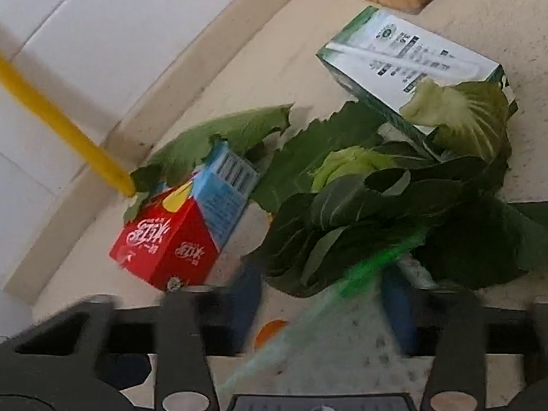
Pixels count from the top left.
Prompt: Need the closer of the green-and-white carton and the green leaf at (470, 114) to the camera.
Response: The green leaf

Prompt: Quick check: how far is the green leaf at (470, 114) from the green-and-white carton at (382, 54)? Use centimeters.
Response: 8.3 cm

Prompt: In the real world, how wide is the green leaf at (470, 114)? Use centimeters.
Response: 3.3 cm

